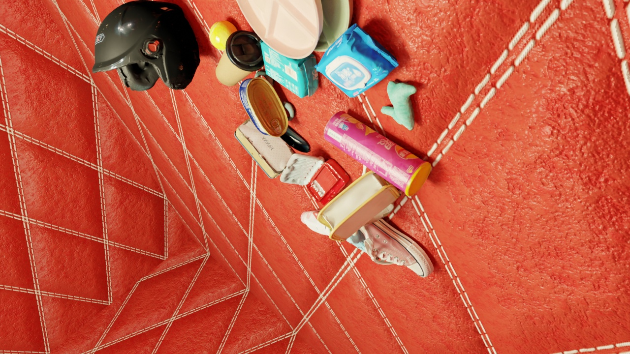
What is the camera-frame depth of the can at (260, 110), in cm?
105.2
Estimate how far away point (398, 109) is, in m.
0.748
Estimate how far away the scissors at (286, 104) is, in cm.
110.5
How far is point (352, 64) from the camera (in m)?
0.722
